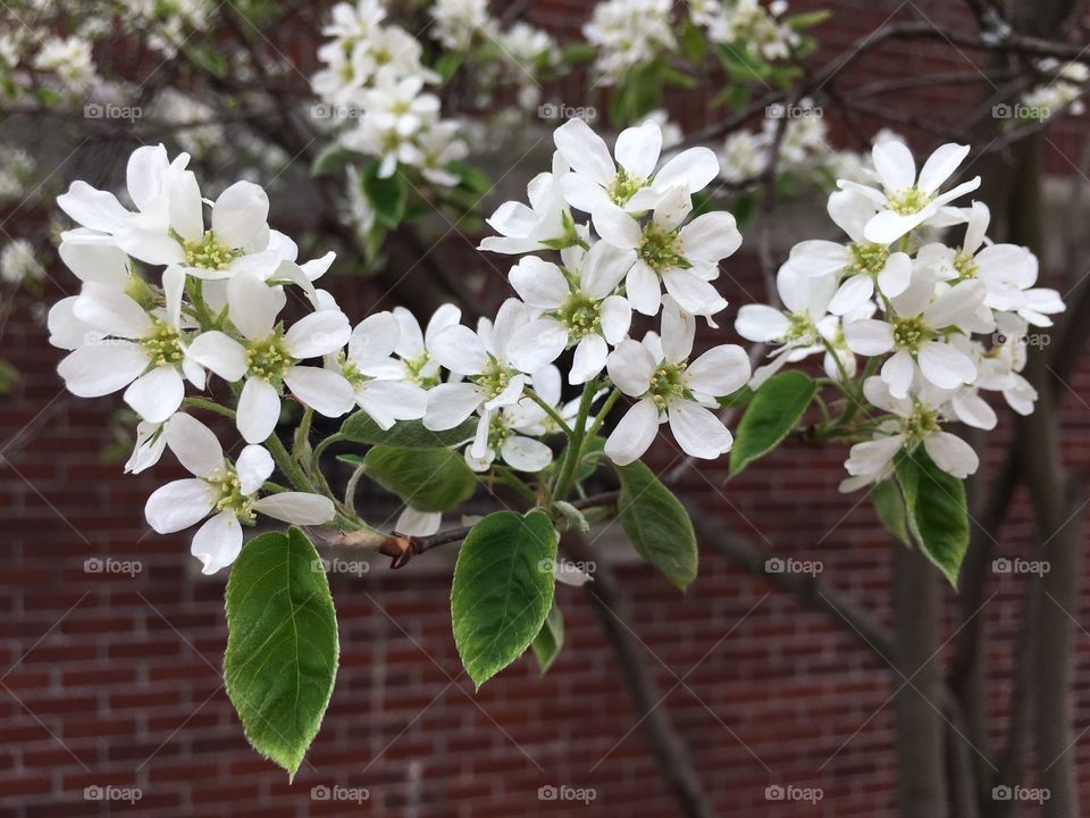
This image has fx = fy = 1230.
Prompt: The small green leaflet near (281,644), length end to end? Roughly is fine. Say it as you would aloud.
Response: four centimetres

Prompt: How broad is the white blossom cluster near (910,310)? Roughly is fine. Say it as you would aloud.
Response: six centimetres

Prompt: how long is the white flower near (177,218) actually, not in the image
Roughly is fine. Say it as you would aloud.
Response: three centimetres

Prompt: depth of the white flower near (177,218)
Roughly is fine. Say it as you would aloud.
Response: twenty centimetres

